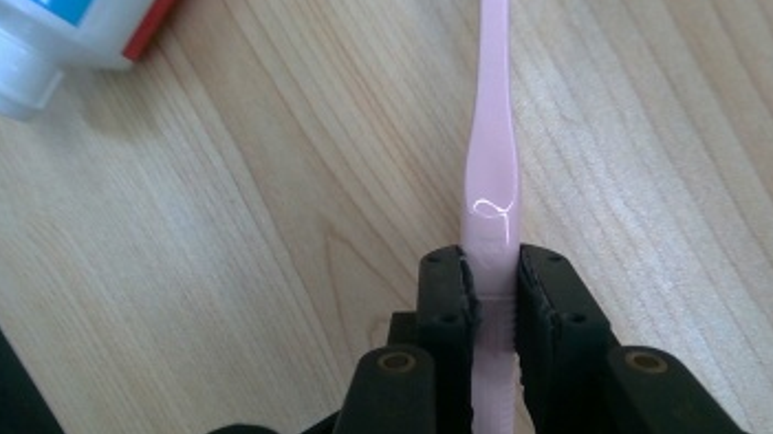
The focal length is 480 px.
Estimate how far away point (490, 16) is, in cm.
11.7
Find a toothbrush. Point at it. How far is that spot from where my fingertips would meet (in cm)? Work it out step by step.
Where the fingertips would meet: pixel (485, 294), depth: about 11.2 cm
Toothbrush: pixel (490, 168), depth: about 9.8 cm
Forward = object depth - fingertip depth = 9.8 - 11.2 = -1.4 cm
Right of the fingertips: about 0.0 cm
Down from the fingertips: about -2.7 cm
Distance = sqrt(forward^2 + right^2 + down^2) = sqrt((-1.4)^2 + 0.0^2 + (-2.7)^2) = 3.0 cm
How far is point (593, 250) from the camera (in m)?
0.133
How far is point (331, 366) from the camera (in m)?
0.137
